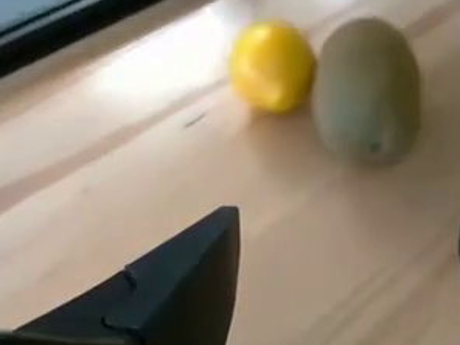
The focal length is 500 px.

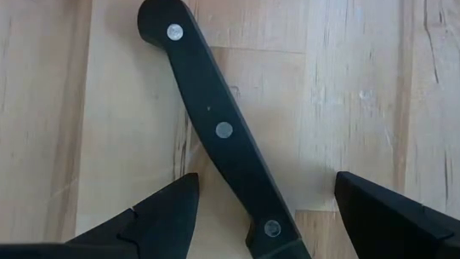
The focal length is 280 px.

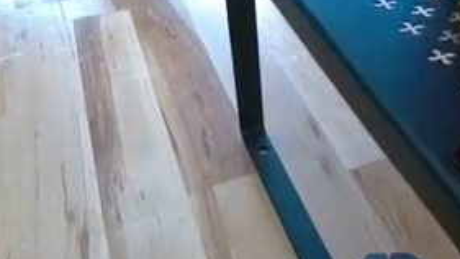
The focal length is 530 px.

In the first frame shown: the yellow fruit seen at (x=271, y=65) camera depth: 0.233 metres
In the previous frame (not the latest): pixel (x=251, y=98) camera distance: 0.107 metres
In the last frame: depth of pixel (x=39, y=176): 0.325 metres
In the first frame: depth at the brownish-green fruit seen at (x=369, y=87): 0.206 metres
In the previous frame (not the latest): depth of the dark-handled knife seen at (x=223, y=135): 0.094 metres
